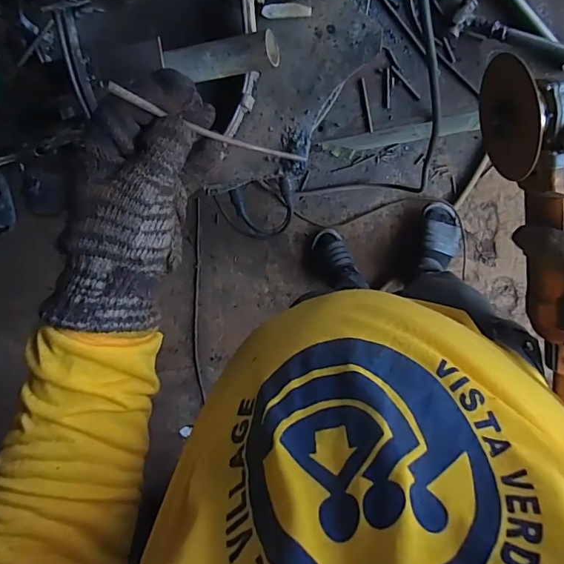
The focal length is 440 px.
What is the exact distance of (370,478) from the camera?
22.0cm

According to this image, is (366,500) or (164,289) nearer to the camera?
(366,500)

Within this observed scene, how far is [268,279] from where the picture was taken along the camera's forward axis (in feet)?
4.464

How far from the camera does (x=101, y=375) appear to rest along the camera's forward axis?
0.298m

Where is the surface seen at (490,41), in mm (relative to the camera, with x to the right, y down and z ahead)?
(311, -360, 604)

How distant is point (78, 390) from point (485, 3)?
711 millimetres

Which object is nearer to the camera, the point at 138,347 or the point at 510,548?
the point at 510,548

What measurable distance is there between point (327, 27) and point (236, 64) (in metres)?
0.094

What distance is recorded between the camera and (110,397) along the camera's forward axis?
0.991 ft

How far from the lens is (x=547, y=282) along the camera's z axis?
38.8 cm

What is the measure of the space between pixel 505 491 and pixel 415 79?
24.24 inches

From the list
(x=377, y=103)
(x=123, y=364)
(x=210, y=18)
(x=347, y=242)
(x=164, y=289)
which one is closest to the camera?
(x=123, y=364)

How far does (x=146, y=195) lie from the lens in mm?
272

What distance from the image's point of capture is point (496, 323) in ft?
1.548

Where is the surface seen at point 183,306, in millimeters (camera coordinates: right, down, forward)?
(-319, 69, 1489)

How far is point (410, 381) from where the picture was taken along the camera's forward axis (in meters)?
0.268

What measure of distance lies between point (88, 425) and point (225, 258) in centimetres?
110.2

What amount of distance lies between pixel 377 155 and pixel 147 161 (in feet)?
3.323

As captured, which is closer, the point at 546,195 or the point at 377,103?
the point at 546,195

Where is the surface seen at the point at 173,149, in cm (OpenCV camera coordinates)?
(-7.1, -8.8, 28.5)

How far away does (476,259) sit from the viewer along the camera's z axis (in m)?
1.172

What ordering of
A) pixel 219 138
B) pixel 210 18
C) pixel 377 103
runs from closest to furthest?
pixel 219 138 < pixel 210 18 < pixel 377 103

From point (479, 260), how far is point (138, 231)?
108.9cm
